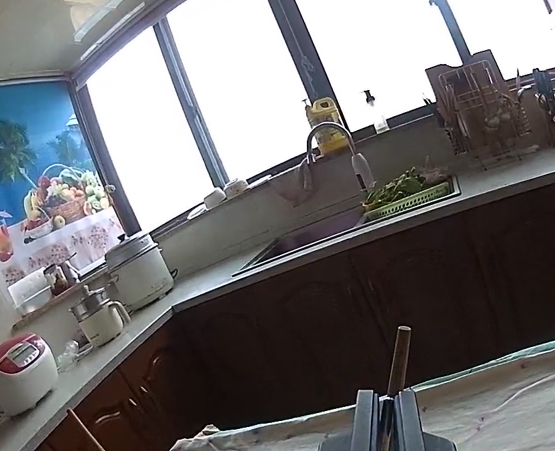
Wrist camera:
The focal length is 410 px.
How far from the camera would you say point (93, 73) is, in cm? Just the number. 229.9
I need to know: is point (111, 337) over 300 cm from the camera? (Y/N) N
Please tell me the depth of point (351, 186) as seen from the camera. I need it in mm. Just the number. 1697
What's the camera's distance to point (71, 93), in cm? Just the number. 231.6
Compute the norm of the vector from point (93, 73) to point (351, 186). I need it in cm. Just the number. 182.1
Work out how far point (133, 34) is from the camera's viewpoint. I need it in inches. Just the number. 84.2
